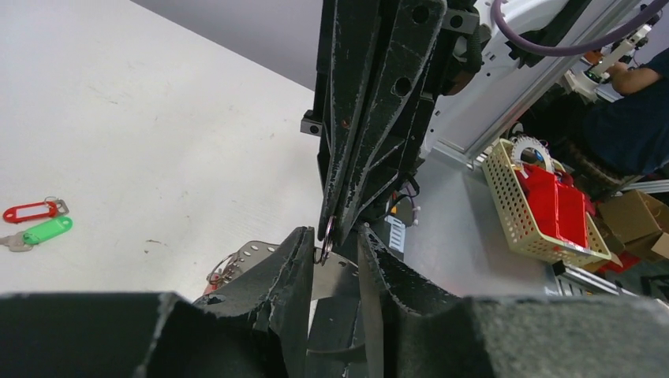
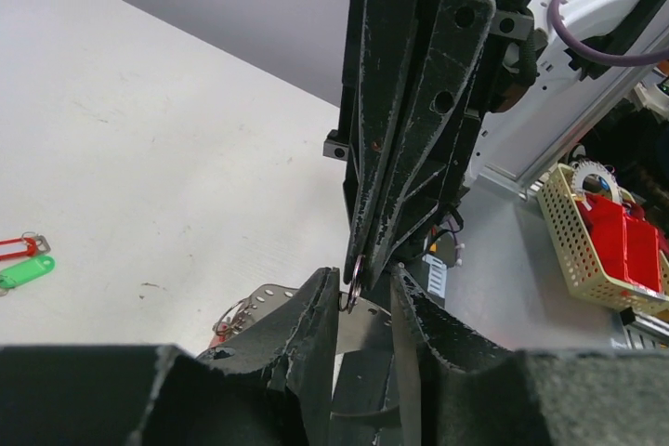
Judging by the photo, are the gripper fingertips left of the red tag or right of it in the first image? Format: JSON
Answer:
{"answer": "right"}
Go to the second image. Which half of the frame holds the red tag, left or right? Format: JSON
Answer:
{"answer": "left"}
